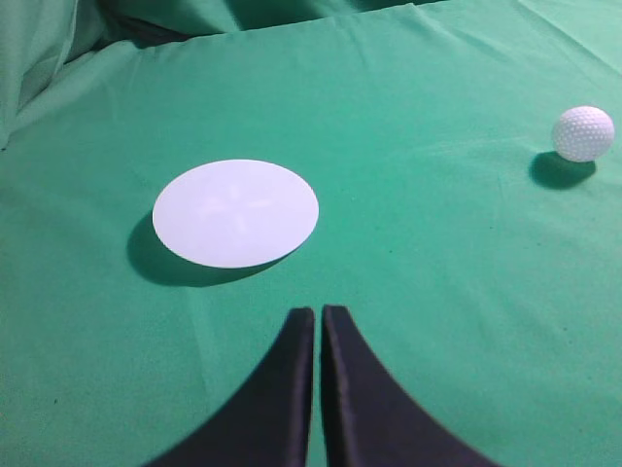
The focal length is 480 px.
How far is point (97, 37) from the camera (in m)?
0.649
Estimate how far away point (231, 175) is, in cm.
37.4
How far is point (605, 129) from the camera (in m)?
0.336
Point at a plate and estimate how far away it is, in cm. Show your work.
Location: (235, 212)
Endpoints: (153, 214), (318, 214)
Size in the image = 318 - 153 = 165 px
True size ≈ 11.7 cm
Depth = focal length · true size / size in the image = 480 · 11.7 / 165 = 34.0 cm
